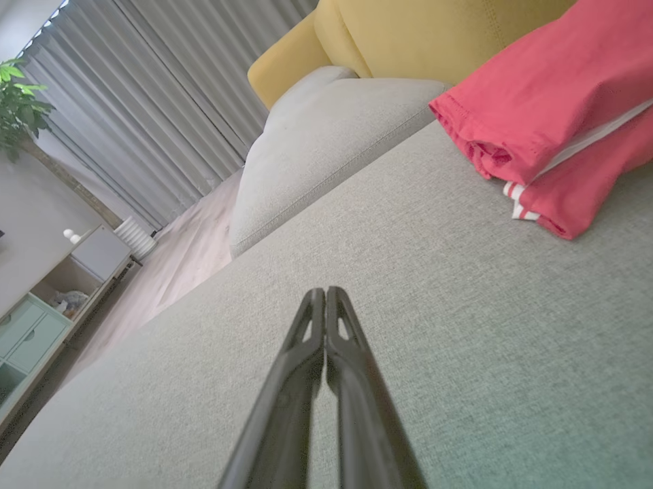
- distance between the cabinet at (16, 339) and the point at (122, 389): 2140 mm
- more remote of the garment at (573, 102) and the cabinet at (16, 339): the cabinet
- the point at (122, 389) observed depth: 344 mm
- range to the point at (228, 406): 221 mm
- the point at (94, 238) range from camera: 2712 mm
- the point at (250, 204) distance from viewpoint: 727 mm
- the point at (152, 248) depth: 3345 mm
